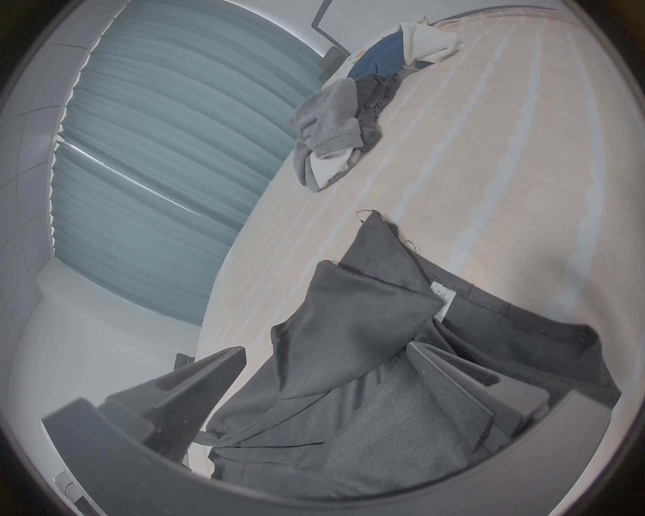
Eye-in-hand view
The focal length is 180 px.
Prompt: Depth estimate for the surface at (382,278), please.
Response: about 0.14 metres

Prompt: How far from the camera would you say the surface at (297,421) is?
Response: about 0.13 metres

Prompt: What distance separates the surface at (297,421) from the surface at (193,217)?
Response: about 1.77 metres

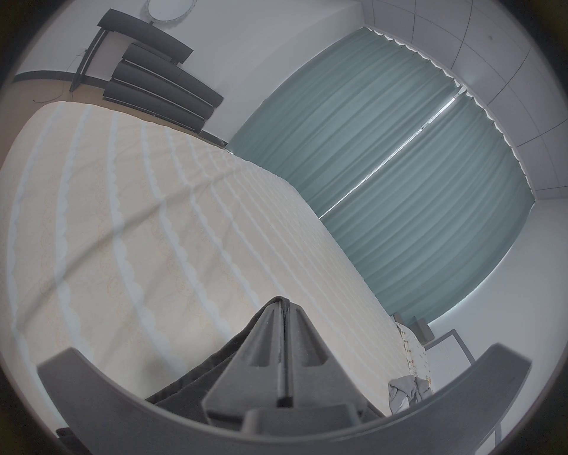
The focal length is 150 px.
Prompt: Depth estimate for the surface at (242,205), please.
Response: about 0.41 metres

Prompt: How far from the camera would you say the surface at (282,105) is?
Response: about 1.59 metres

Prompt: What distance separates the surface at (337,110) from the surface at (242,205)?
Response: about 1.67 metres

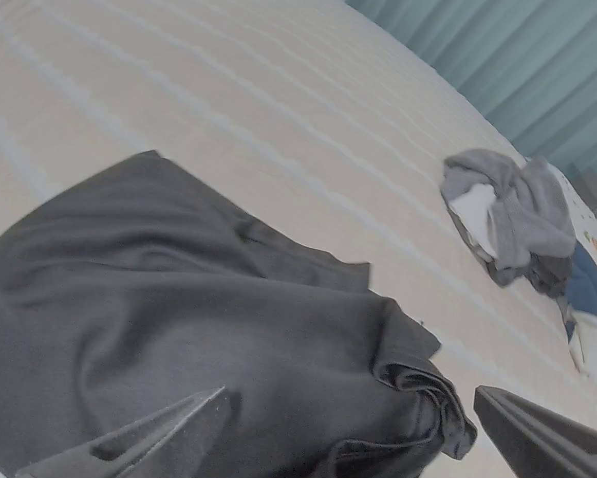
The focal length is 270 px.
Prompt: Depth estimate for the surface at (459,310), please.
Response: about 0.24 metres

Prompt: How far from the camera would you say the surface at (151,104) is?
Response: about 0.22 metres

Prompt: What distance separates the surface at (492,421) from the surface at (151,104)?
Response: about 0.32 metres

